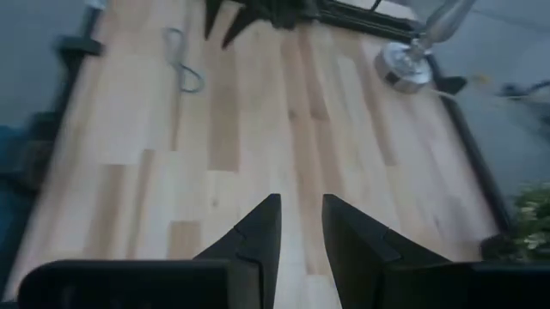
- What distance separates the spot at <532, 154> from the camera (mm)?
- Depth: 2159 millimetres.
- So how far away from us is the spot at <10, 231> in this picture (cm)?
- Maybe 29.3 centimetres.
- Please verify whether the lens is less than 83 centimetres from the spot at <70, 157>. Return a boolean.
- true
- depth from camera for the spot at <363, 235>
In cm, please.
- 7.2 centimetres, roughly.
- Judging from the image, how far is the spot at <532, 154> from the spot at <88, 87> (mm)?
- 2867 millimetres
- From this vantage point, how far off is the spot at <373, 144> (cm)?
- Around 52.2 centimetres.
